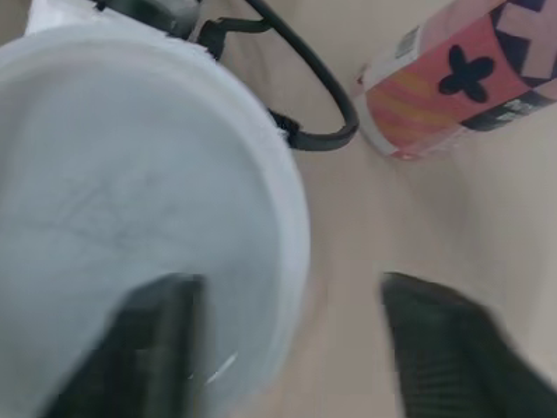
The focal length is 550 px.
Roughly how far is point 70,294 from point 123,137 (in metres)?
0.032

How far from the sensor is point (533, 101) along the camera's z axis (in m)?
0.248

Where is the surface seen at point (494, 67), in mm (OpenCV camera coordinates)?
(92, -60, 243)

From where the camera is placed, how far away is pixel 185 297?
0.077 m

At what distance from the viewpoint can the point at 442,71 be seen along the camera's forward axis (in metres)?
0.263

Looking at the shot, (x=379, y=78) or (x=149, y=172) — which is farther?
(x=379, y=78)

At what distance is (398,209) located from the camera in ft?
1.030

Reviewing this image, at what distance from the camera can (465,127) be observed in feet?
0.912

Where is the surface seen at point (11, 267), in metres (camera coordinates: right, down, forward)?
(-0.050, 0.011, 0.098)

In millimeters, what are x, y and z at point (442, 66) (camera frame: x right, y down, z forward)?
(75, -65, 262)

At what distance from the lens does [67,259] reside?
102 mm

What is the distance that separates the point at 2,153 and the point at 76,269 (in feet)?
0.082

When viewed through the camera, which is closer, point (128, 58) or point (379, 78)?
point (128, 58)

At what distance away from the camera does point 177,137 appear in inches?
4.05

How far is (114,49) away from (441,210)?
269 millimetres

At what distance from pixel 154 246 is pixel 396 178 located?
0.764 ft

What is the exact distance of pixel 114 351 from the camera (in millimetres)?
66

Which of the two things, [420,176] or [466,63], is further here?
[420,176]

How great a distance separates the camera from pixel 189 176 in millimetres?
105

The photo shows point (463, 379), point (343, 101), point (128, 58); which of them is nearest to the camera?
point (463, 379)

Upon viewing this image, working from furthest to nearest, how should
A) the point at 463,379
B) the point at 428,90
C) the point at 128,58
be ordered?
the point at 428,90 > the point at 128,58 > the point at 463,379

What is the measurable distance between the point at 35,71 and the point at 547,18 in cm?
19.9

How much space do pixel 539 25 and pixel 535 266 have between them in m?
0.191
